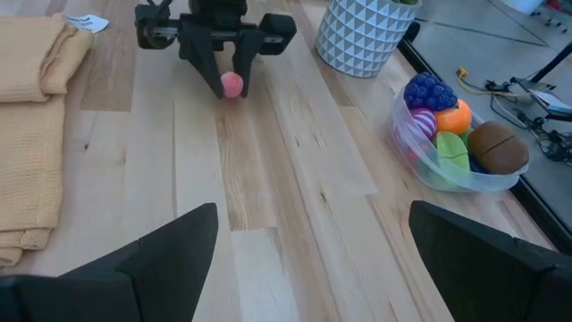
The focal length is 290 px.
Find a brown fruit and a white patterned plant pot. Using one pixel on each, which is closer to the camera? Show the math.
Brown fruit: pixel (499, 151), depth ~ 33.8 cm
White patterned plant pot: pixel (364, 25), depth ~ 41.8 cm
Compare the depths: 33.8 < 41.8
Answer: brown fruit
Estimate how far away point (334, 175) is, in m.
0.33
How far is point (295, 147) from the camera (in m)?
0.34
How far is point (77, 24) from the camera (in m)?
0.36
